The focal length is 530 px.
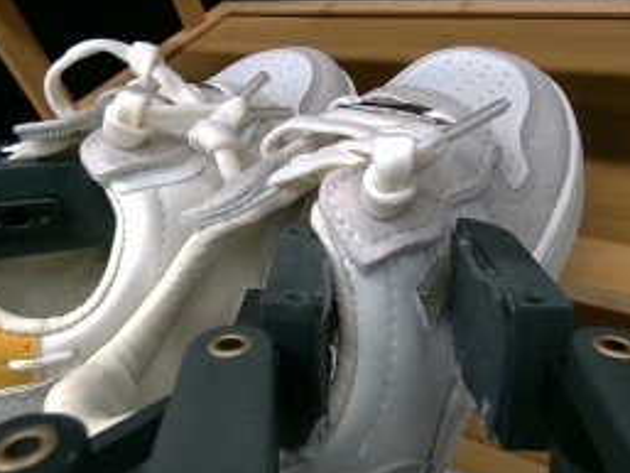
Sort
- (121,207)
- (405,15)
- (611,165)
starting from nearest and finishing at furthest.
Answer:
(121,207) → (611,165) → (405,15)

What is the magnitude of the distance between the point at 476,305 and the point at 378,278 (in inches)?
0.63

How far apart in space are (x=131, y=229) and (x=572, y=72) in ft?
0.80

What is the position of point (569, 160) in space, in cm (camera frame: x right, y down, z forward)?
(7.5, -2.2, 15.1)

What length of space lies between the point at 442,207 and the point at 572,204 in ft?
0.21

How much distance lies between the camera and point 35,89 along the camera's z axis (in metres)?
0.32

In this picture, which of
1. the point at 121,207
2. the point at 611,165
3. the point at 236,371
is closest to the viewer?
the point at 236,371

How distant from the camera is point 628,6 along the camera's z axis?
0.29 m

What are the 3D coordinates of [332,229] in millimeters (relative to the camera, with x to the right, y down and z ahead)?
(3, -1, 89)

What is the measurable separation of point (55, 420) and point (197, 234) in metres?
0.05

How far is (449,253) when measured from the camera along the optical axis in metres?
0.10

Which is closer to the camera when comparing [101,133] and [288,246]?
[288,246]

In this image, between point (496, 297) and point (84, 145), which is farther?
point (84, 145)

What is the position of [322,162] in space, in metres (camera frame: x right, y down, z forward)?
(0.002, -0.014, 0.104)

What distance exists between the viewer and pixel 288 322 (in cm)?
7.2

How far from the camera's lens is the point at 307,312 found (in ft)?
0.24

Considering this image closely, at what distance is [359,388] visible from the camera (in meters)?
0.08

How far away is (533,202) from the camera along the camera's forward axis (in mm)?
138

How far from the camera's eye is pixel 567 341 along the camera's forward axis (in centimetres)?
6.9

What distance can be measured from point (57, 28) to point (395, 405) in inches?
50.96

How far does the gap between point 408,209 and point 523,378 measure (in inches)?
1.35

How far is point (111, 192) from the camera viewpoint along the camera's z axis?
0.12 meters

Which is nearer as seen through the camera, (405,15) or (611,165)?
(611,165)
